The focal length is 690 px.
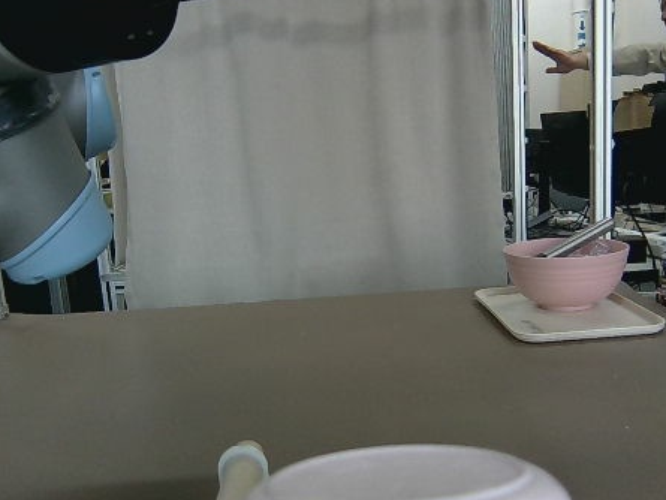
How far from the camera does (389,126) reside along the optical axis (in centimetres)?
187.1

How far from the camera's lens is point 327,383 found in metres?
0.859

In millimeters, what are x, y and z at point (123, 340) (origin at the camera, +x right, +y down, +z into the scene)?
(-344, 149, 1142)

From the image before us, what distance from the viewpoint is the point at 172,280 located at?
1.939 meters

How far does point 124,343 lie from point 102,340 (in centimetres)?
5.6

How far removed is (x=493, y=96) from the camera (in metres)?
1.851

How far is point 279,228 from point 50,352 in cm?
89.1

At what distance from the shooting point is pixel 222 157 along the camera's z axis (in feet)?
6.223

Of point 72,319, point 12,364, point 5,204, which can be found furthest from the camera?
point 72,319

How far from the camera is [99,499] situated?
613mm

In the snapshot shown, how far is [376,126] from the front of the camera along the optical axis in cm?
187.3

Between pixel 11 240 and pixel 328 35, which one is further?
pixel 328 35

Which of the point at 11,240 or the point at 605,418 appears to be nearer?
the point at 11,240

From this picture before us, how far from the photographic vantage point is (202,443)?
0.715m

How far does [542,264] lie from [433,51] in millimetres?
953

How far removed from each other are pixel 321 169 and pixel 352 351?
38.20 inches

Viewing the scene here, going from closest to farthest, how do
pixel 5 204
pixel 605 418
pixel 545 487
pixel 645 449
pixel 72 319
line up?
pixel 545 487 → pixel 5 204 → pixel 645 449 → pixel 605 418 → pixel 72 319

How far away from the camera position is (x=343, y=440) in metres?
0.693

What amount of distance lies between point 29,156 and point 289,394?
53.6 cm

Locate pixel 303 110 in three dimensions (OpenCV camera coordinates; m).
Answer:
(-0.080, -0.376, 1.875)

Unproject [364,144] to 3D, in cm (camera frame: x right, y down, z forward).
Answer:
(8.5, -28.5, 187.9)

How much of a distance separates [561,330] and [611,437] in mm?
355

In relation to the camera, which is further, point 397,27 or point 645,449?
point 397,27
